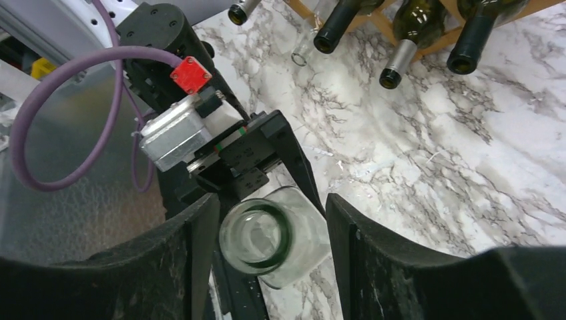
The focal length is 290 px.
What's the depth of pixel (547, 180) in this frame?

About 36.9cm.

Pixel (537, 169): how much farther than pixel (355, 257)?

About 28.7cm.

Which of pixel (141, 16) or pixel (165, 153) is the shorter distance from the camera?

Pixel (165, 153).

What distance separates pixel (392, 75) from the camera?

About 38.9cm.

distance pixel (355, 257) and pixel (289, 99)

About 46.0cm.

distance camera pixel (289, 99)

About 52.7cm.

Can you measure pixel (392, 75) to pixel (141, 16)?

About 30.4cm.

